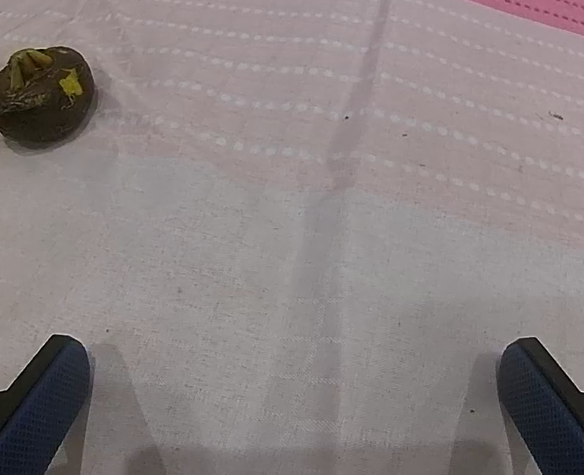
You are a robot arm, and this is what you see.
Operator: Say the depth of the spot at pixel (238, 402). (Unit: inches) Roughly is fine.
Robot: 4 inches
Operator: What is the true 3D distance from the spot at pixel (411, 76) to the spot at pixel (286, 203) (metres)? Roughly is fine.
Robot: 0.07 metres
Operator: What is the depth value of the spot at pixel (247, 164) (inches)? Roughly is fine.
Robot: 6 inches
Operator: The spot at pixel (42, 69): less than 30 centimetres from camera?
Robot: yes
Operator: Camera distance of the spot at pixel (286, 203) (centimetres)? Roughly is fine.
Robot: 14 centimetres
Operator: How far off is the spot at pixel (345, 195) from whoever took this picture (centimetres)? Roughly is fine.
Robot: 14 centimetres
